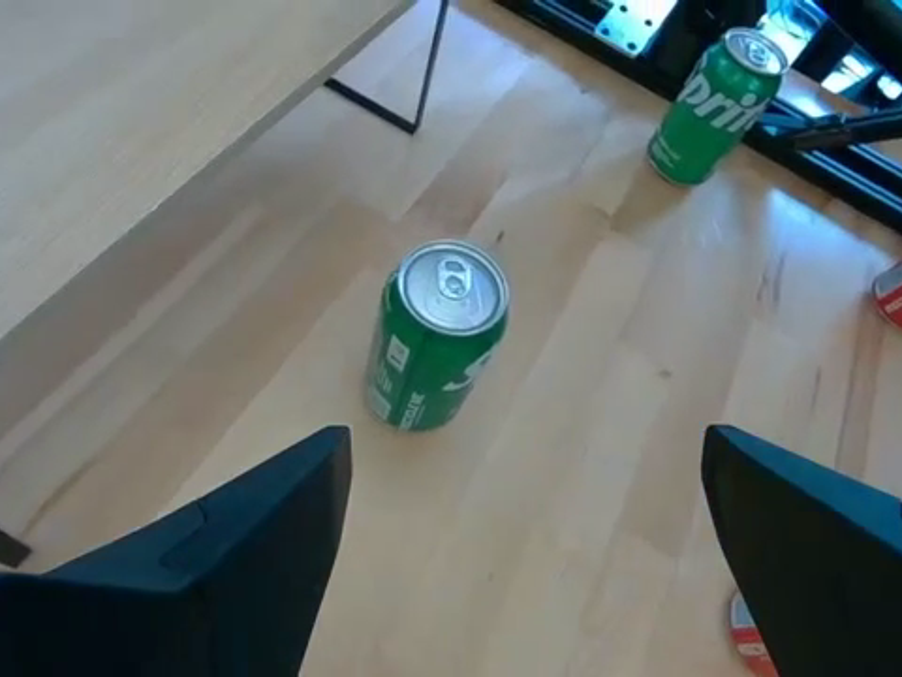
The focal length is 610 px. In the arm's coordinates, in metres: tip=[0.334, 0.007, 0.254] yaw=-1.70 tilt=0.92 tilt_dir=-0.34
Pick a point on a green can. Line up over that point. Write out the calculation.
Green can: pixel (435, 339)
Going straight down, the gripper lands at: (356, 623)
Error right in the picture ≈ 0.013 m
Error up in the picture ≈ 0.109 m
Picture right, in the arm's axes = (cos(yaw), sin(yaw)) = (cos(-1.70), sin(-1.70)) = (-0.129, -0.992)
Picture up, in the arm's axes = (-sin(yaw), cos(yaw)) = (0.992, -0.129)
Move = error right · picture right + error up · picture up = 0.013 · (-0.129, -0.992) + 0.109 · (0.992, -0.129) = (0.106, -0.027) m
Target = tip + move = (0.334, 0.007) + (0.106, -0.027) = (0.440, -0.020) m
Length of the move = √(0.106² + (-0.027)²) = 0.109 m
Lined up already (within 0.02 m)? 0.109 ≥ 0.02, so no
